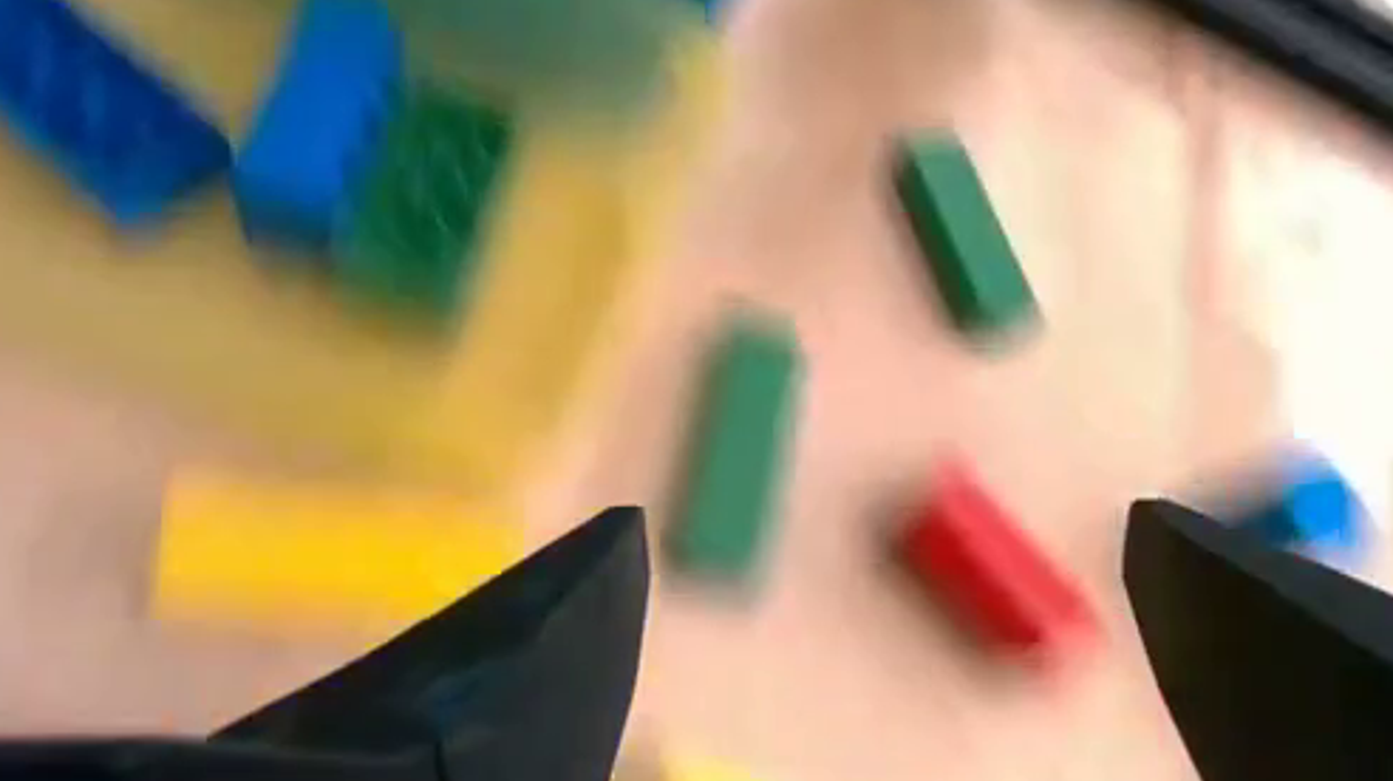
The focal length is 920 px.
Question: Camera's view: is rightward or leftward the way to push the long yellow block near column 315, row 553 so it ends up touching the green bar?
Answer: rightward

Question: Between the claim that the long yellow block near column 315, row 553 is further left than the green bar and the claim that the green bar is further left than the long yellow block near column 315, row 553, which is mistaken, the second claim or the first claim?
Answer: the second claim

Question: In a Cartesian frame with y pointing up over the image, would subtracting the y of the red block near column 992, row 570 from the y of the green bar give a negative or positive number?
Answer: positive

